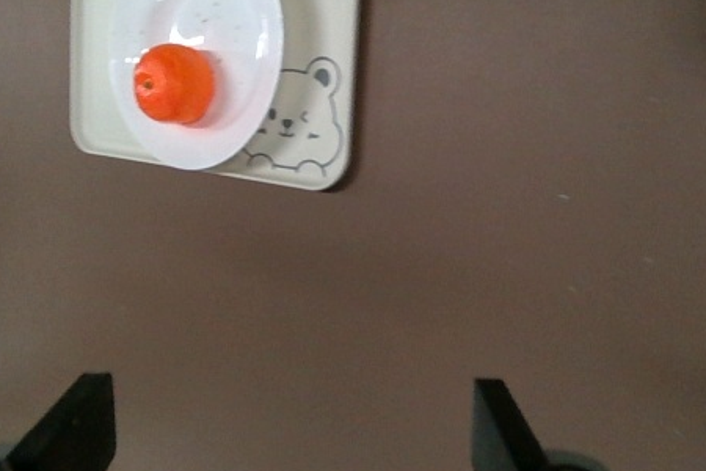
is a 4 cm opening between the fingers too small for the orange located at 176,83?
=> yes
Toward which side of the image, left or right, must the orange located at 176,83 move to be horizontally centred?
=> right
